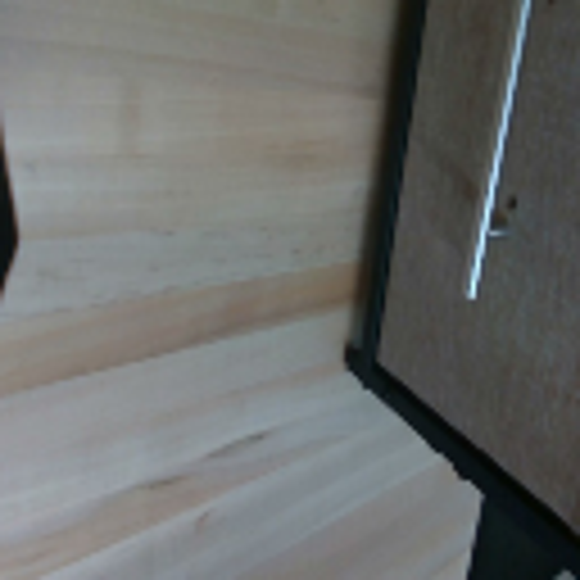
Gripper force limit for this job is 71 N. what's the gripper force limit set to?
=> 71 N
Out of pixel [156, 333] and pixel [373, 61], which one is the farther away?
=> pixel [373, 61]
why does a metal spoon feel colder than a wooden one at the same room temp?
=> Metal conducts heat away from your hand faster than wood does.
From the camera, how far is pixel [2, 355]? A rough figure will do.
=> 35 cm
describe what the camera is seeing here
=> A pale wood-grain surface sits next to a brown panel with a black edge and a thin silver bar on it.
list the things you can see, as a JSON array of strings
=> ["pale wood-grain surface", "brown panel", "black edging", "thin silver bar"]
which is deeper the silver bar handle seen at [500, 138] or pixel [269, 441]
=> pixel [269, 441]
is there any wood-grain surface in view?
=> Yes, there is.
